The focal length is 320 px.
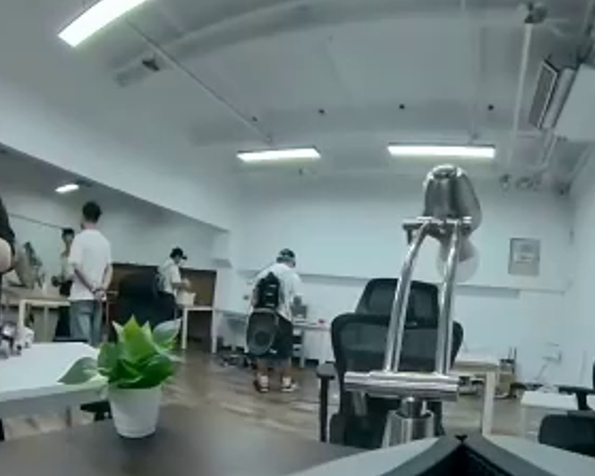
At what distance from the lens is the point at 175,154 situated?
505.1 centimetres

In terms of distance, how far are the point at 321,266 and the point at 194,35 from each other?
11.072 feet

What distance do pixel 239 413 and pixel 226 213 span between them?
3.733m

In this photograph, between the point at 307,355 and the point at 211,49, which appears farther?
the point at 307,355

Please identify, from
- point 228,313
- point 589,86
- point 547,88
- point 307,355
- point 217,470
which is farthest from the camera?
point 228,313

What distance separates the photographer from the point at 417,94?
11.195ft

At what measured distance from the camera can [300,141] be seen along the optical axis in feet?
15.451

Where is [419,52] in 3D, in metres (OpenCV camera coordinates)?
(1.003, -1.835, 2.805)

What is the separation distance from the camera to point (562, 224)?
11.563 feet

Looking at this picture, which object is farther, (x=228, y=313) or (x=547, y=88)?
(x=228, y=313)

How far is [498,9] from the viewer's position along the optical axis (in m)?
1.967

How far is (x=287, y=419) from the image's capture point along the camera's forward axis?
101.48 inches

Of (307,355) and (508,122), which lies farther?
(307,355)

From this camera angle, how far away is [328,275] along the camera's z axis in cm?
498.3

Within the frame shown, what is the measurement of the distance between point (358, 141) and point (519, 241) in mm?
2720

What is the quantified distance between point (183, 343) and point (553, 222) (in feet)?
20.264

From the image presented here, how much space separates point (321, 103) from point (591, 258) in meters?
3.851

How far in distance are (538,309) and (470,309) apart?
1.013m

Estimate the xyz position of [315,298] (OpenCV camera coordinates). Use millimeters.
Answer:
(246, 913, 5005)

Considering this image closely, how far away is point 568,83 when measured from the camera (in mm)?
1778

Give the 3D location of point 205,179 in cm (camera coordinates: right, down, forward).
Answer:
(-147.1, -91.3, 551.3)

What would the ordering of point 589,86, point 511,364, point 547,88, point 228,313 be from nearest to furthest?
point 589,86 → point 547,88 → point 511,364 → point 228,313

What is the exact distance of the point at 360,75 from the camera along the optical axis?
134.39 inches
